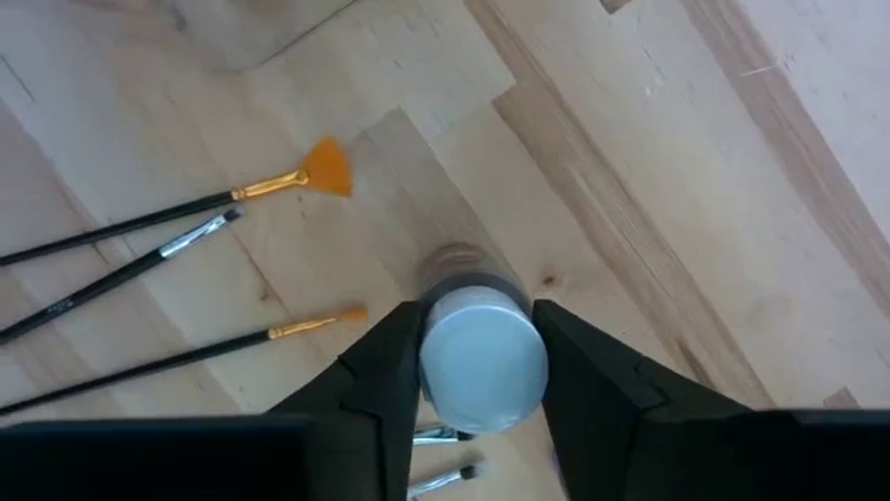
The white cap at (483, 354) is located 1.9 cm from the end effector's fingertips.
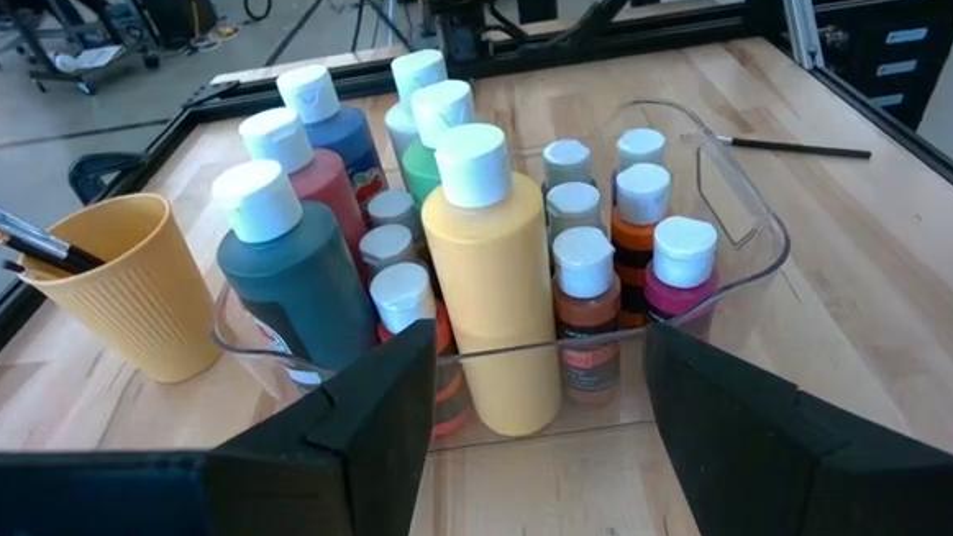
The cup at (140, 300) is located 28.8 cm from the end effector's fingertips.
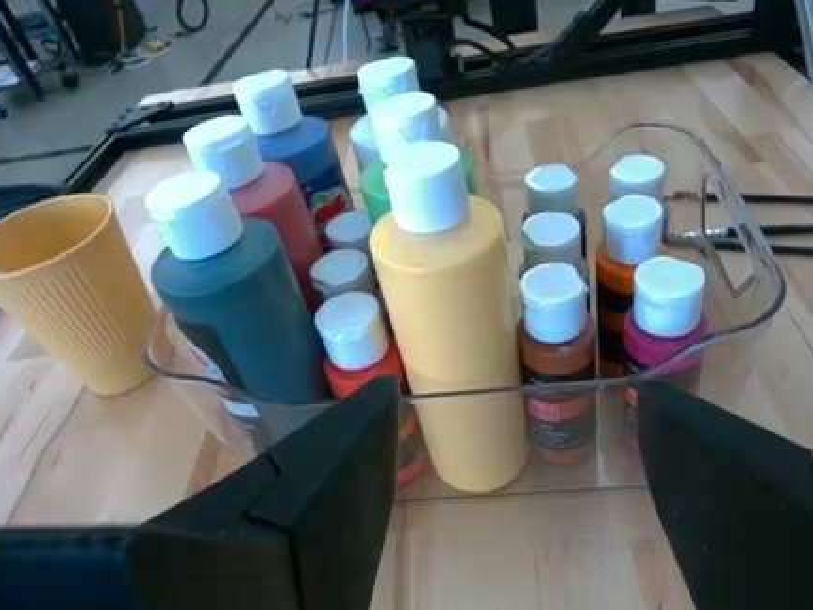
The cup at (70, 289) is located 31.8 cm from the end effector's fingertips.
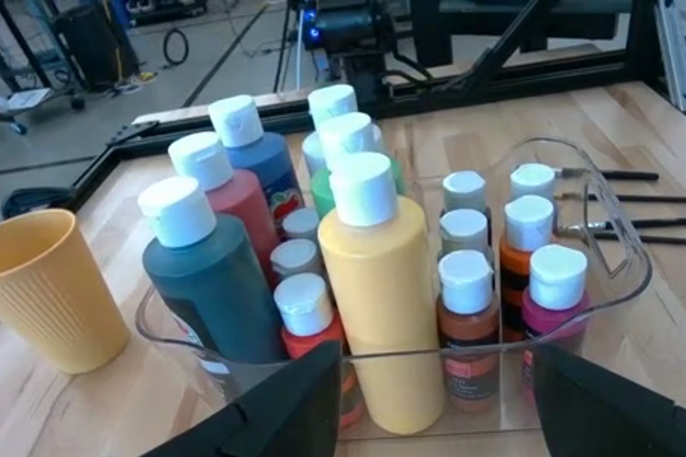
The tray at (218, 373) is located 16.6 cm from the end effector's fingertips.
